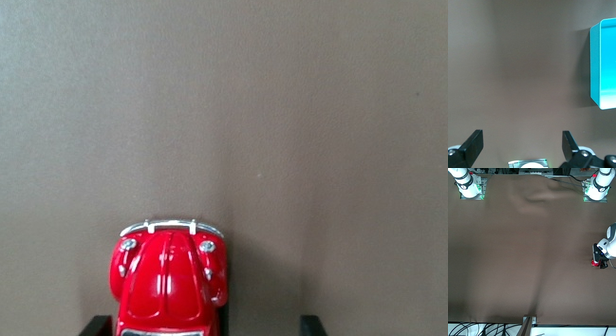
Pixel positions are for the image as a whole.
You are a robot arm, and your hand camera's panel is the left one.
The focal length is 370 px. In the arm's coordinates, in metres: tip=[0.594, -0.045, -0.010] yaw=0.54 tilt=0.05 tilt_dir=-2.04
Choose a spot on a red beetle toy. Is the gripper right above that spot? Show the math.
Red beetle toy: pixel (168, 331)
Spot straight below the gripper: (206, 327)
Offset right in the image ~ -0.010 m
Offset up in the image ~ 0.016 m
Image right, in the arm's axes = (cos(yaw), sin(yaw)) = (cos(0.54), sin(0.54)) = (0.858, 0.514)
Image up, in the arm's axes = (-sin(yaw), cos(yaw)) = (-0.514, 0.858)
Move = offset right * image right + offset up * image up = -0.010 * (0.858, 0.514) + 0.016 * (-0.514, 0.858) = (-0.017, 0.009) m
Target = tip + move = (0.594, -0.045) + (-0.017, 0.009) = (0.577, -0.036) m
Length of the move = sqrt((-0.017)**2 + 0.009**2) = 0.019 m
Lined up (within 0.02 m)? 0.019 < 0.02, so yes
